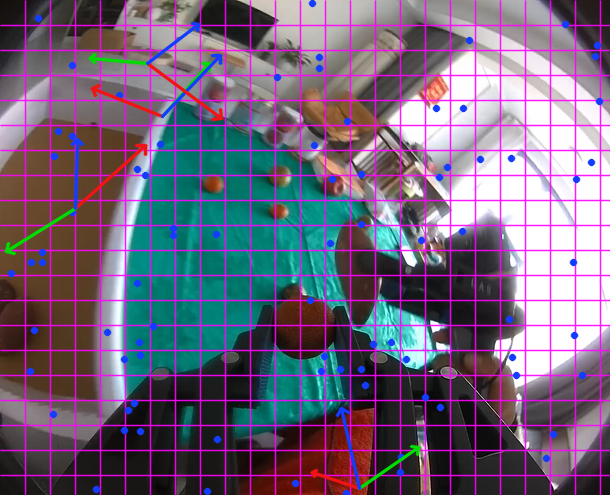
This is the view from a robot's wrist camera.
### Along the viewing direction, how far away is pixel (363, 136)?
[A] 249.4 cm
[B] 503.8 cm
A

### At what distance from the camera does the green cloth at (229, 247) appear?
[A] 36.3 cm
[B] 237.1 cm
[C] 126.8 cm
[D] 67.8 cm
A

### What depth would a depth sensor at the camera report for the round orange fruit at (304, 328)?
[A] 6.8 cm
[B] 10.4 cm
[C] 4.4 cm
B

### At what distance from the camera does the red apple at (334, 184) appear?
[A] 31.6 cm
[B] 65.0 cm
B

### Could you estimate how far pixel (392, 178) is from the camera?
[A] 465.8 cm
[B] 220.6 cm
B

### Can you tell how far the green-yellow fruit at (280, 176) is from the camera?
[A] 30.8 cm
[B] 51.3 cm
B

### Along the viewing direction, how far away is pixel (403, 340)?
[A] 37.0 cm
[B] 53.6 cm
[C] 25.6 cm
B

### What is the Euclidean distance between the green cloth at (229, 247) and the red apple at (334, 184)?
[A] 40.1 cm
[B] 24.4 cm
A

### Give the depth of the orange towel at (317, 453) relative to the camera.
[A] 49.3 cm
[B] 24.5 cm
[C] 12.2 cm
B

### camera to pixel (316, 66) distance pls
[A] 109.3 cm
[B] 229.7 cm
B

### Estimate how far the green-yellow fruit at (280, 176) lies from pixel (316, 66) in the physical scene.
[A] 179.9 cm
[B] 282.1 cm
B

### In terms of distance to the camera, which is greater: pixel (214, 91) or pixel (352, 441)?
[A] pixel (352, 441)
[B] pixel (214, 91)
B

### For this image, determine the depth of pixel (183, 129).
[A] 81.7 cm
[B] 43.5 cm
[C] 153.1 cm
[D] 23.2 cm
B

